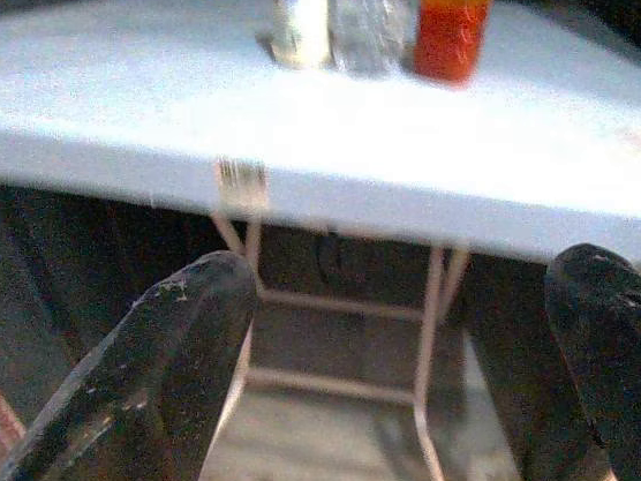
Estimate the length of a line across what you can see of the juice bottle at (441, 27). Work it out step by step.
Physical size ≈ 5.4 cm
Edges: (418, 25), (483, 32)
Size in pixels = √((483 − 418)² + (32 − 25)²) = 65 px
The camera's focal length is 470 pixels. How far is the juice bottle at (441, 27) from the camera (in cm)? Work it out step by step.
Distance from the camera = focal length × physical size / size in pixels = 470 × 5.4 / 65 = 39.0 cm
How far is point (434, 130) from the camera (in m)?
0.323
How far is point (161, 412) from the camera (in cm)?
6.1
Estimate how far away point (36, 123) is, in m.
0.285
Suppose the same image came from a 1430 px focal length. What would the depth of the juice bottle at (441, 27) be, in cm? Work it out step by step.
Distance from the camera = focal length × physical size / size in pixels = 1430 × 5.4 / 65 = 118.8 cm
